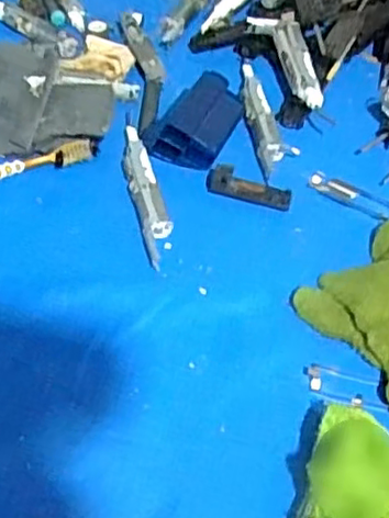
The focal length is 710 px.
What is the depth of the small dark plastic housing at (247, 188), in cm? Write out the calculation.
Opposite edges: (207, 175), (291, 197)
Physical size ≈ 6.2 cm
Size in pixels = √((291 - 207)² + (197 - 175)²) = 87 px
Distance = focal length × physical size / size in pixels = 710 × 6.2 / 87 = 50.6 cm
